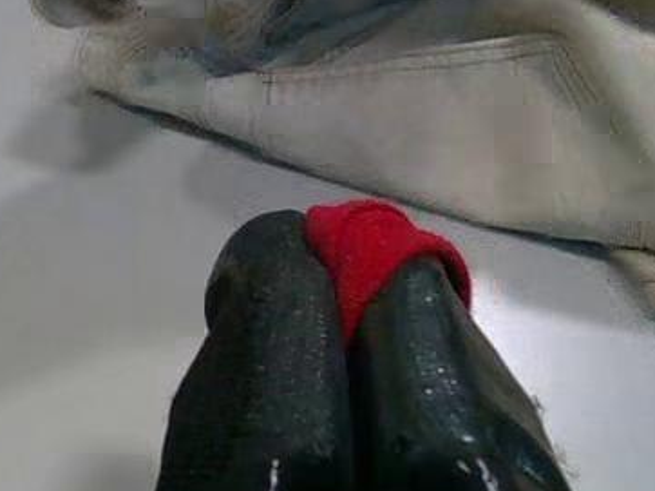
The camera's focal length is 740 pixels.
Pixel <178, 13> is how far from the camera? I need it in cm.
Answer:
approximately 26.1 centimeters
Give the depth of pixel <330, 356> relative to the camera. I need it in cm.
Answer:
approximately 6.6 centimeters
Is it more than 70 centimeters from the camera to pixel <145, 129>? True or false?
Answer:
false
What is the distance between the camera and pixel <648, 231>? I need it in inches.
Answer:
approximately 11.0 inches
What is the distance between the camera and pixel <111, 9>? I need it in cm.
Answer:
approximately 24.3 centimeters
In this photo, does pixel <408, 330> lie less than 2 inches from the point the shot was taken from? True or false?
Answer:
false
